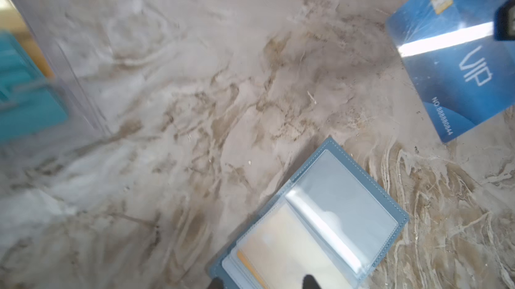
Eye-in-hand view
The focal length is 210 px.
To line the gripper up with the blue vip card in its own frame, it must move 8.0 centimeters up.
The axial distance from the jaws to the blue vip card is 6.9 centimeters.
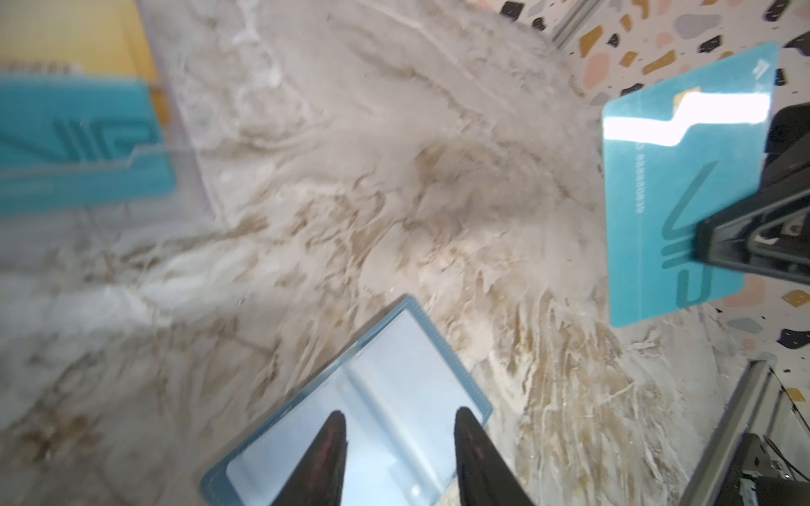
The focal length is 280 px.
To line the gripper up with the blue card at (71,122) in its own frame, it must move 8.3 centimeters up.
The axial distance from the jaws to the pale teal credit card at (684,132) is 4.4 centimeters.
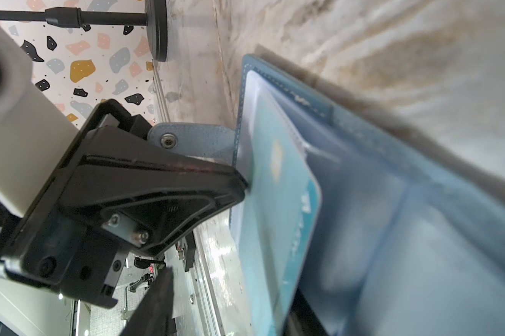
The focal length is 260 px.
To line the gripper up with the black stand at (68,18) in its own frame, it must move 6.5 centimeters up.
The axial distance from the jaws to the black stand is 30.8 centimeters.
